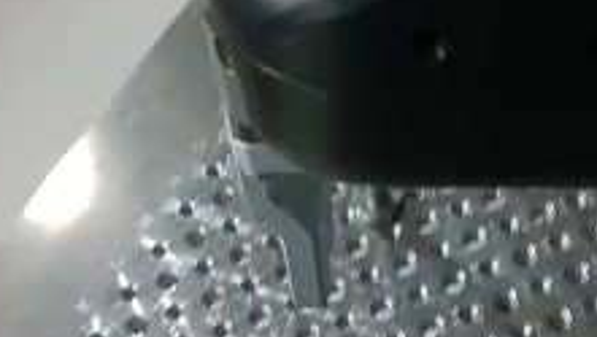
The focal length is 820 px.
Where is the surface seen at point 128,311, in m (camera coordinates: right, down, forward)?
(-0.062, 0.053, 0.312)

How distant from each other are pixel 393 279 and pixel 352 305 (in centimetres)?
1.8

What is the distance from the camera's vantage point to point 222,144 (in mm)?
351

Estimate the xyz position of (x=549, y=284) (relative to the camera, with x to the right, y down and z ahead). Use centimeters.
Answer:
(9.0, 4.1, 28.5)

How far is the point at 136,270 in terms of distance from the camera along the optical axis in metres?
0.322

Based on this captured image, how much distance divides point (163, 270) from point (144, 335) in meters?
0.027

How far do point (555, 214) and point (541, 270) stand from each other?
2.5 centimetres

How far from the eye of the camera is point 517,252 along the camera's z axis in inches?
11.57

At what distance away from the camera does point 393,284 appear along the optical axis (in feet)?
0.976

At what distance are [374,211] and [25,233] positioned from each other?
0.138 metres

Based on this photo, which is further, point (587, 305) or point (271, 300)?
point (271, 300)

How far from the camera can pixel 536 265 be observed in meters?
0.291

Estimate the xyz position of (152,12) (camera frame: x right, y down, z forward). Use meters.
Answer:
(-0.235, -0.254, 1.422)

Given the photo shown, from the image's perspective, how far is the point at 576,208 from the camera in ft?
0.987

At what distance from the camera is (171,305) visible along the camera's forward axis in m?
0.311

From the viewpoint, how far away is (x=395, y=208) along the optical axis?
31.6 cm

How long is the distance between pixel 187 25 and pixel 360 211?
5.19 inches

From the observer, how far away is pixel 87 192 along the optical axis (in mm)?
348

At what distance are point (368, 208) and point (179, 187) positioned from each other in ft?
0.257
